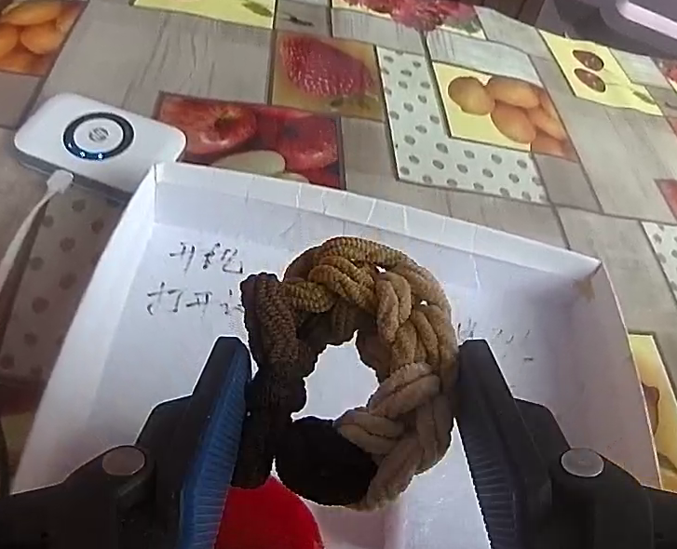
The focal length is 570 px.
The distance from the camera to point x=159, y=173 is 27 cm.
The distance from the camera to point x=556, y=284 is 31 cm.
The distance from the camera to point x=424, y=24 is 50 cm.
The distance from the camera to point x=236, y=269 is 28 cm.
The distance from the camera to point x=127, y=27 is 39 cm.
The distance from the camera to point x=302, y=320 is 12 cm.
